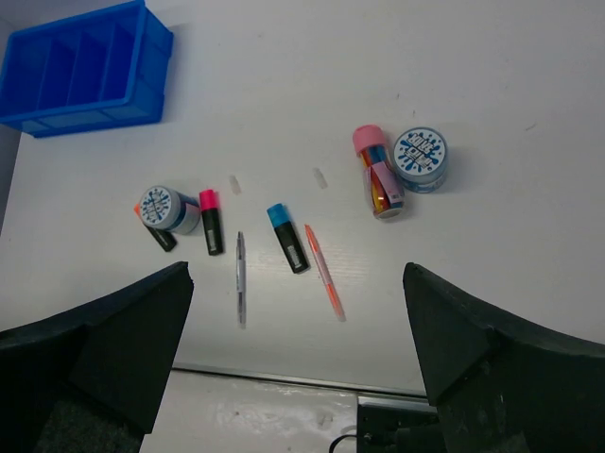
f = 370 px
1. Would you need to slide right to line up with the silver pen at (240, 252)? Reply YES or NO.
NO
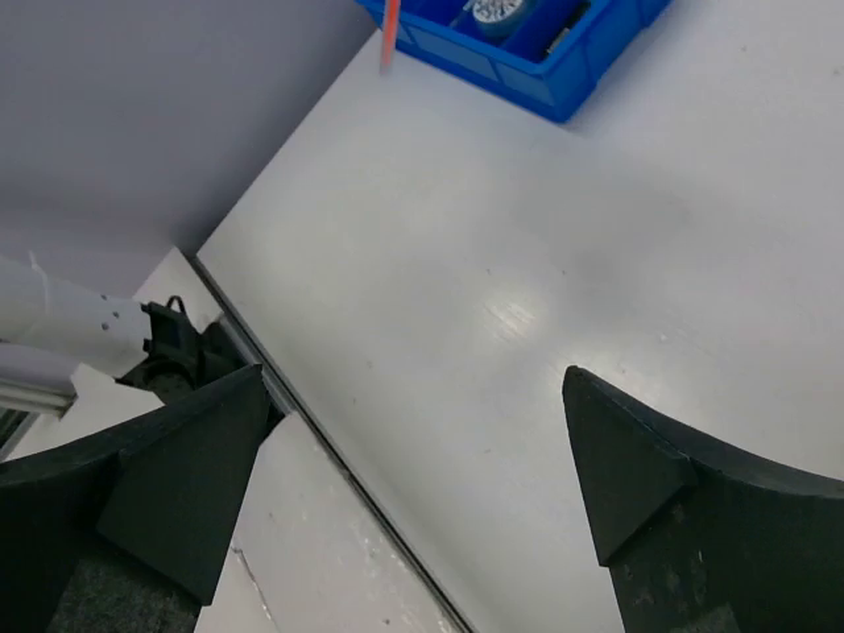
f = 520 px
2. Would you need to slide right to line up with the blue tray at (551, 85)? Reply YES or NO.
YES
